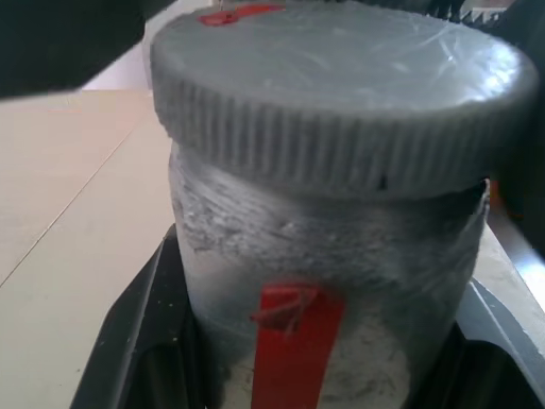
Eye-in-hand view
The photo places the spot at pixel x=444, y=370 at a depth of 2.6 inches.
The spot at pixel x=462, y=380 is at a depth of 2.5 inches.
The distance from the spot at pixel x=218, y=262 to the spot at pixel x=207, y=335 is 0.5 inches.
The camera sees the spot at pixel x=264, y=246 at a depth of 2.1 inches.
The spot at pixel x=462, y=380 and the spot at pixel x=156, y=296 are 1.9 inches apart.
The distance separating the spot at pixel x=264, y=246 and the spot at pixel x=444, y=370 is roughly 1.4 inches.
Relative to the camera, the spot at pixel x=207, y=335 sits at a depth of 2.5 inches.
